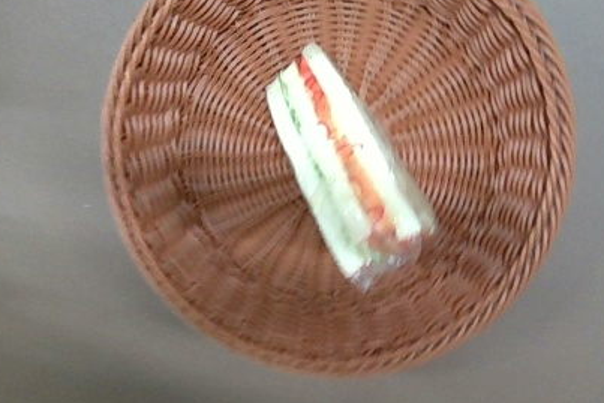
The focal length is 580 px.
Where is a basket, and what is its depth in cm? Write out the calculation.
Location: (171, 95)
Edge pixels: (102, 140), (574, 140)
Apparent size = 574 - 102 = 472 px
Actual size ≈ 28.9 cm
Depth = focal length · actual size / apparent size = 580 · 28.9 / 472 = 35.5 cm
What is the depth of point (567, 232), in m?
0.418
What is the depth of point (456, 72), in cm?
37.9
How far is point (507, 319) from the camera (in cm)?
43.9
